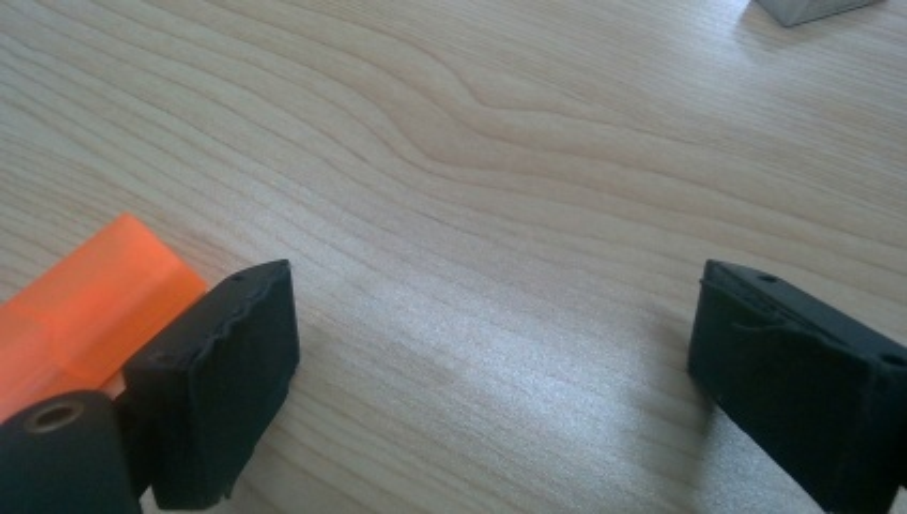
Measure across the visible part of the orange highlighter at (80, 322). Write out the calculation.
Physical size ≈ 2.5 cm
Edges: (44, 274), (117, 370)
Size in the image = √((117 − 44)² + (370 − 274)²) = 121 px
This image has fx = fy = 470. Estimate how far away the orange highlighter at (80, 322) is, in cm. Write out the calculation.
Depth = focal length × physical size / size in the image = 470 × 2.5 / 121 = 9.7 cm
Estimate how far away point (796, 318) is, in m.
0.068
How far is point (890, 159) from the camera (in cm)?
12.5
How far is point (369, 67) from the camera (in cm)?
14.3
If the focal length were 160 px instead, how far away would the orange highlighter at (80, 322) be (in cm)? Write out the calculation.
Depth = focal length × physical size / size in the image = 160 × 2.5 / 121 = 3.3 cm
